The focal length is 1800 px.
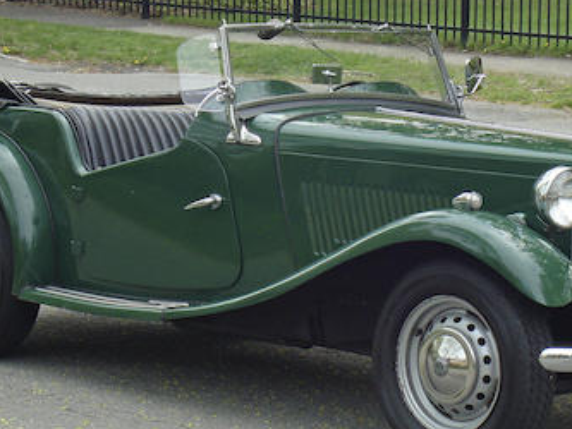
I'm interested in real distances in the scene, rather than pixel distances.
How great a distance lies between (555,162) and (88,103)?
2891 mm

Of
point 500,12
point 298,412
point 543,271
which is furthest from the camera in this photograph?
point 500,12

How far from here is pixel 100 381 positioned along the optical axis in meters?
7.67

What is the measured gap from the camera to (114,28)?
23191 mm

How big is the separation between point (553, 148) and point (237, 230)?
4.63 feet

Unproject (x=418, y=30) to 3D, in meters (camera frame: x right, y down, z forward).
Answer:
(0.59, -0.82, 8.02)

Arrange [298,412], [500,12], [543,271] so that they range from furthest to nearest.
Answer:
[500,12], [298,412], [543,271]

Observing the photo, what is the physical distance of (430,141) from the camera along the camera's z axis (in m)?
6.74

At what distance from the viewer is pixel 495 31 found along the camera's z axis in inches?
837

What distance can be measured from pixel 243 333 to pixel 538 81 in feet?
38.0

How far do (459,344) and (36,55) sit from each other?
14.9 metres

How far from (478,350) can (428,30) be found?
2227 millimetres

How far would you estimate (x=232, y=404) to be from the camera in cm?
730

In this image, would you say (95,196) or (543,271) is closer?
(543,271)

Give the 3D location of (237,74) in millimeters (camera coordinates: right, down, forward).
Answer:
(-197, -576, 7418)

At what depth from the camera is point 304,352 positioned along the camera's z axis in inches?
330

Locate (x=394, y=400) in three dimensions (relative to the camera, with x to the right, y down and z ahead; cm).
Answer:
(39, 67, 645)

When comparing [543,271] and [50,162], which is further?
[50,162]

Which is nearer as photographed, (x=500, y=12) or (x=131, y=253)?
(x=131, y=253)

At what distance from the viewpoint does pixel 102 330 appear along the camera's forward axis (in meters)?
8.76

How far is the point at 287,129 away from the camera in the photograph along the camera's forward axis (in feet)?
23.4

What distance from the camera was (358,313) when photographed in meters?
7.02

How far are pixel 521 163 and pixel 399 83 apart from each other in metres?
1.39
